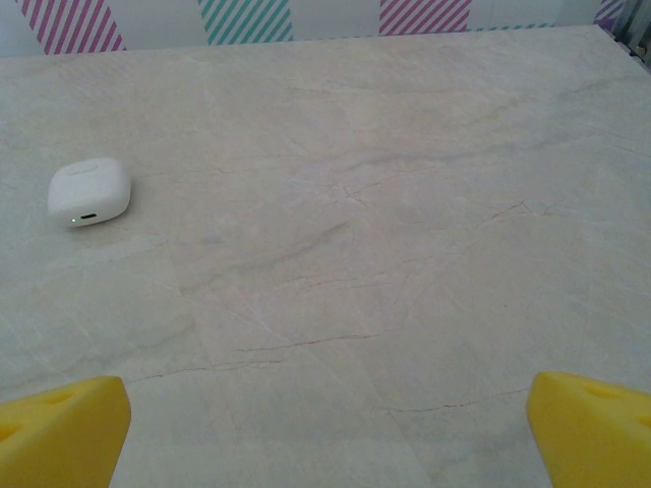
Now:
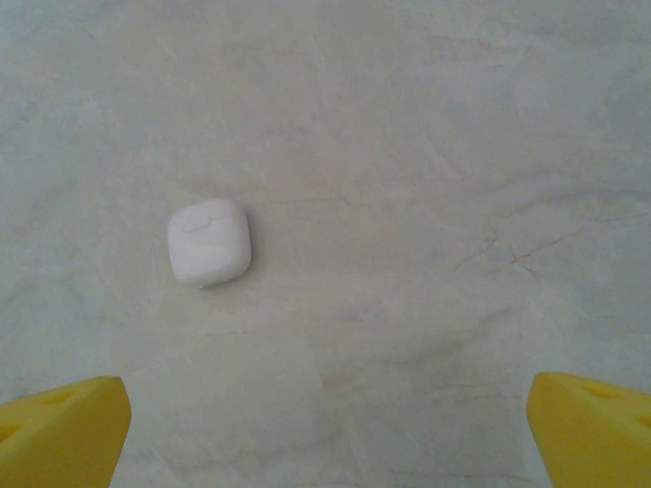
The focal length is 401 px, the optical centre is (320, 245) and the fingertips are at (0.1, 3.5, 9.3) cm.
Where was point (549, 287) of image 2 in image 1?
[373, 208]
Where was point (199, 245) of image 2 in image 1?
[82, 182]
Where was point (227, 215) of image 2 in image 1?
[113, 165]
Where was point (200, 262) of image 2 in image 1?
[78, 195]
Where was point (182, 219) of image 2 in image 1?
[69, 167]
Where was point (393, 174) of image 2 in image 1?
[258, 154]
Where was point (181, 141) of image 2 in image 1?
[81, 142]
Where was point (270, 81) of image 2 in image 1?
[168, 109]
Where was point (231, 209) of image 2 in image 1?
[118, 164]
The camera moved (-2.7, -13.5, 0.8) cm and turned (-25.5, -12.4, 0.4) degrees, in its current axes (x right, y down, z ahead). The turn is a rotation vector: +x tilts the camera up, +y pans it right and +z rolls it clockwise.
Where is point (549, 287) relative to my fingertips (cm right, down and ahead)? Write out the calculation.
In image 1: (373, 208)
Lens distortion: small
Without the rotation = (373, 208) rotated by (25.5, 12.4, -0.4) degrees = (483, -4)
Shift in y = -4 - 287 = -291 px
Pixels from centre = -4 - 245 = -249 px
Depth = (focal length * move down - pixels from centre * move ahead) / shift = (401 * (-13.5) - (-249) * 0.8) / (-291) = (-5413.5 - (-199.2)) / (-291) = -5214.3 / (-291) = 17.9 cm
Right of the camera = (x - centre x) * depth / focal length = (549 - 320) * 17.9 / 401 = 10.2 cm
Down from the camera = (y - centre y) * depth / focal length = (287 - 245) * 17.9 / 401 = 1.9 cm
Offset = (right, down, depth) - fingertips = (10.2, 1.9, 17.9) - (0.1, 3.5, 9.3) = (10.1, -1.6, 8.6) cm
Would the fingertips close on that exact spot? no
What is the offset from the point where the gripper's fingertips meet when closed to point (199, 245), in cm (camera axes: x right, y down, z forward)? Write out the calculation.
In image 1: (82, 182)
Lens distortion: small
Without the rotation = (82, 182) rotated by (25.5, 12.4, -0.4) degrees = (156, -9)
Shift in y = -9 - 245 = -254 px
Pixels from centre = -9 - 245 = -254 px
Depth = (focal length * move down - pixels from centre * move ahead) / shift = (401 * (-13.5) - (-254) * 0.8) / (-254) = (-5413.5 - (-203.2)) / (-254) = -5210.3 / (-254) = 20.5 cm
Right of the camera = (x - centre x) * depth / focal length = (199 - 320) * 20.5 / 401 = -6.2 cm
Down from the camera = (y - centre y) * depth / focal length = (245 - 245) * 20.5 / 401 = 0.0 cm
Offset = (right, down, depth) - fingertips = (-6.2, 0.0, 20.5) - (0.1, 3.5, 9.3) = (-6.3, -3.5, 11.2) cm
Would the fingertips close on that exact spot? no
